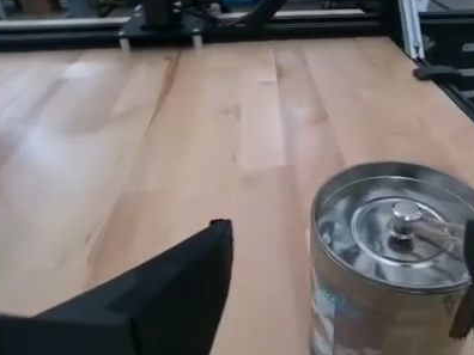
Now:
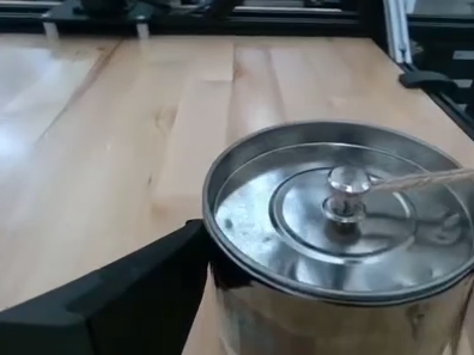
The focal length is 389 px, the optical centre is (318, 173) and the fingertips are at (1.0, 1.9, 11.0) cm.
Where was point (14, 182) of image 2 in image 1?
[141, 162]
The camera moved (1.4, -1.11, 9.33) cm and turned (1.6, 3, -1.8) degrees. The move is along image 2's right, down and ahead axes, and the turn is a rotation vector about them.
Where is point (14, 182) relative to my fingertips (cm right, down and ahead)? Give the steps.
Match in image 1: (141, 162)
Lens distortion: small
With the camera's turn undone = (141, 162) rotated by (-1.6, -3, 1.8) degrees = (116, 167)
Disparity in x = 116 − 14 = 102 px
Pixels from centre = 116 − 318 = -202 px
Depth = (focal length × move right − pixels from centre × move ahead) ÷ disparity = (389 × 1.4 − (-202) × 9.33) ÷ 102 = (544.6 − (-1884.66)) ÷ 102 = 2429.26 ÷ 102 = 23.8 cm
Right of the camera ≈ -18.8 cm
Down from the camera ≈ 0.5 cm
From the fingertips = (right, down, depth) − fingertips = (-18.8, 0.5, 23.8) − (1.0, 1.9, 11.0) = (-19.8, -1.4, 12.8) cm
Would closing now pinch that exact spot? no
